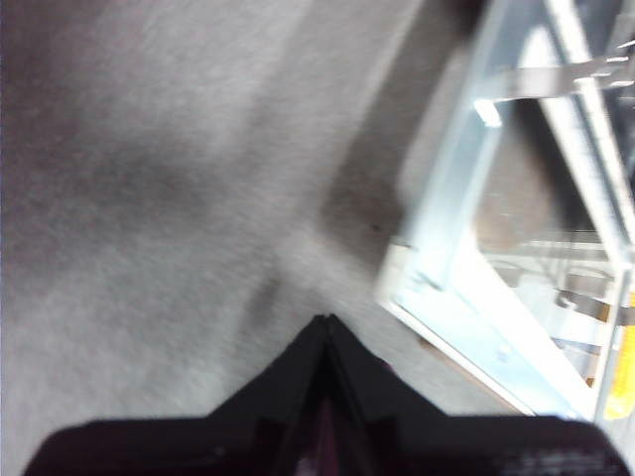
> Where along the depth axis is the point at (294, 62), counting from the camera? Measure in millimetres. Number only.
168
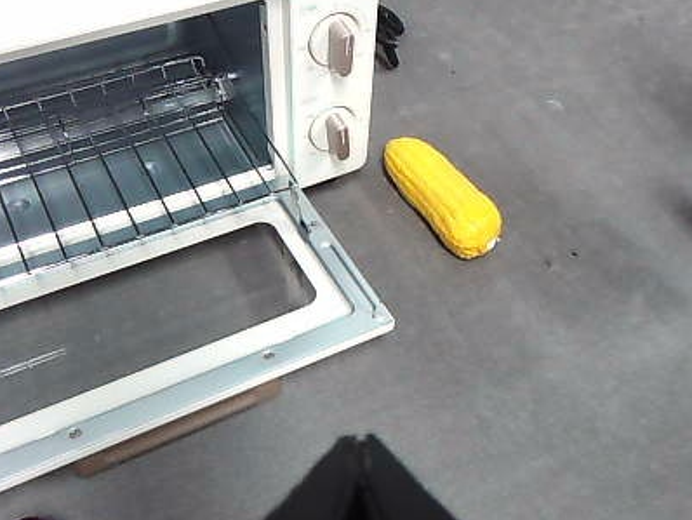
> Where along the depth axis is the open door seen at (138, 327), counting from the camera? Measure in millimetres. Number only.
558
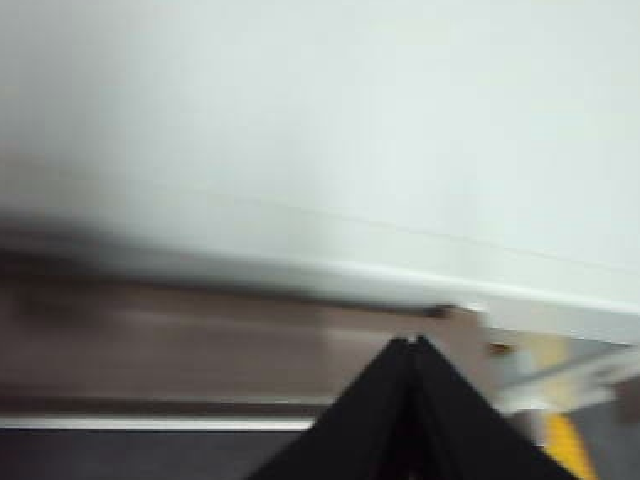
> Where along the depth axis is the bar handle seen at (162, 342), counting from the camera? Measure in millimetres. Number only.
159
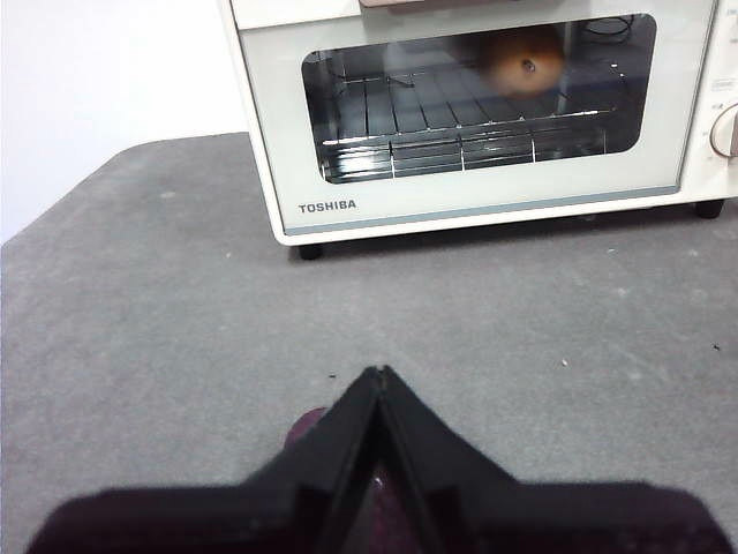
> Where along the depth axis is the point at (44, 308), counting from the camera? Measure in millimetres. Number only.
412
